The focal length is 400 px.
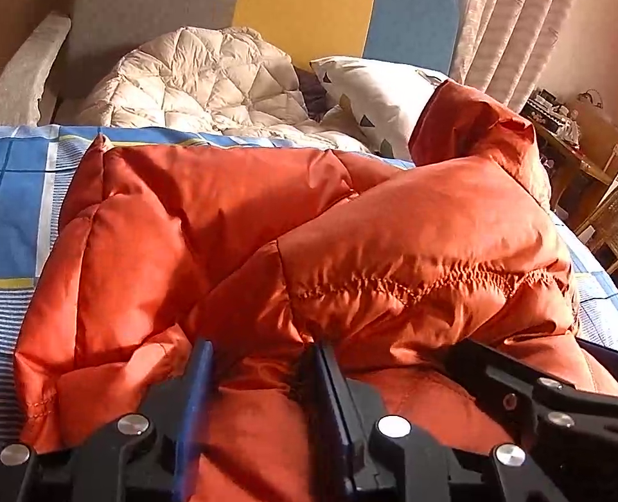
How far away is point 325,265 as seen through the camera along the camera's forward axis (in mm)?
125

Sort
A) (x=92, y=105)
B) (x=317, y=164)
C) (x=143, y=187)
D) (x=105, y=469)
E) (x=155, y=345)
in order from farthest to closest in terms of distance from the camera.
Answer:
(x=92, y=105), (x=317, y=164), (x=143, y=187), (x=155, y=345), (x=105, y=469)

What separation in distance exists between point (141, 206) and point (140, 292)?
3.1 cm

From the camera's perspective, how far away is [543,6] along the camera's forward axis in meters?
1.14

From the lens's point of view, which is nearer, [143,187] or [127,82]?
[143,187]

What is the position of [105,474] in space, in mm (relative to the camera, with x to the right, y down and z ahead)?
(-35, 41, 56)

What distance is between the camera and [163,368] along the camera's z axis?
0.11 metres

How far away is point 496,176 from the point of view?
16.2 centimetres

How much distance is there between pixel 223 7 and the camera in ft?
2.57

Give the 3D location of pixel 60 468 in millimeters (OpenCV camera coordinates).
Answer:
(-49, 45, 60)

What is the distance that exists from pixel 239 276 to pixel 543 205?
0.531 ft

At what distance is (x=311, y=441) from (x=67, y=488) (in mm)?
60

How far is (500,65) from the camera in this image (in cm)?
133.2

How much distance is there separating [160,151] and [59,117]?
2.373 ft

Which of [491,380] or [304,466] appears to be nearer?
[304,466]

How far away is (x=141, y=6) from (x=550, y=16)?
60.03 inches

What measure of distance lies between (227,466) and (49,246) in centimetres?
17.6

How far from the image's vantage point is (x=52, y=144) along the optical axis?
261 mm

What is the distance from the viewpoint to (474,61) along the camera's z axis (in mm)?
1276

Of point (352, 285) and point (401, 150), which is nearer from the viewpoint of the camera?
point (352, 285)

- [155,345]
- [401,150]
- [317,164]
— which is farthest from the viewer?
[401,150]

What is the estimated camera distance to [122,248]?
117 mm

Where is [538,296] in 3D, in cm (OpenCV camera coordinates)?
(9.6, 1.8, 14.5)
